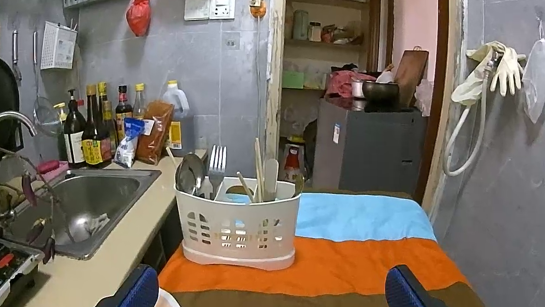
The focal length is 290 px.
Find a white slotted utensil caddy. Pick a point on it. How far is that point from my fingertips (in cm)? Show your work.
Where the fingertips would meet: pixel (268, 262), depth: about 13.1 cm
White slotted utensil caddy: pixel (222, 231), depth: about 41.6 cm
Ahead = object depth - fingertip depth = 41.6 - 13.1 = 28.5 cm
Right of the fingertips: about -6.9 cm
Down from the fingertips: about 3.0 cm
Distance = sqrt(ahead^2 + right^2 + down^2) = sqrt(28.5^2 + (-6.9)^2 + 3.0^2) = 29.5 cm
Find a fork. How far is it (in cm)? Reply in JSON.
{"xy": [217, 169], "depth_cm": 45.1}
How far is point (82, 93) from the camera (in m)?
0.900
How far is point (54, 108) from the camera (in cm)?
75.4
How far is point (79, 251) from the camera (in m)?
0.427
